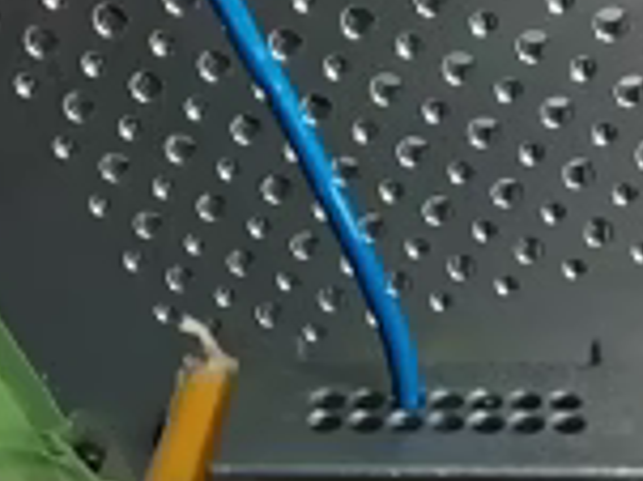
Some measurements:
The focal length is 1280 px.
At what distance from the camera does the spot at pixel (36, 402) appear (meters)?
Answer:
0.412
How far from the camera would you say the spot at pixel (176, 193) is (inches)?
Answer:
14.1
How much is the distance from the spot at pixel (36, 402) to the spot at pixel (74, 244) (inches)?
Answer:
2.6
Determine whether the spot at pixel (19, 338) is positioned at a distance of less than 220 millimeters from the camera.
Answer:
no
